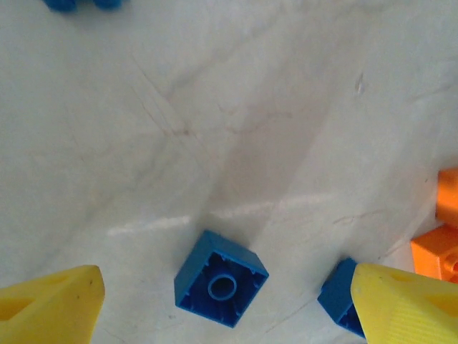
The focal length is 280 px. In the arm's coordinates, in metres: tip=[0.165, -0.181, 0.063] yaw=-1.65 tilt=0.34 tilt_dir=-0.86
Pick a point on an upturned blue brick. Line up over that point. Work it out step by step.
Upturned blue brick: pixel (222, 287)
Spot straight below the gripper: (208, 236)
Offset right in the picture ≈ 0.006 m
Offset up in the picture ≈ -0.027 m
Picture right, in the arm's axes = (cos(yaw), sin(yaw)) = (cos(-1.65), sin(-1.65)) = (-0.079, -0.997)
Picture up, in the arm's axes = (-sin(yaw), cos(yaw)) = (0.997, -0.079)
Move = offset right * picture right + offset up * picture up = 0.006 * (-0.079, -0.997) + (-0.027) * (0.997, -0.079) = (-0.027, -0.004) m
Goal = tip + move = (0.165, -0.181) + (-0.027, -0.004) = (0.138, -0.185) m
Length of the move = sqrt((-0.027)^2 + (-0.004)^2) = 0.027 m
Lined up before moving (within 0.02 m)? 0.027 >= 0.02, so no
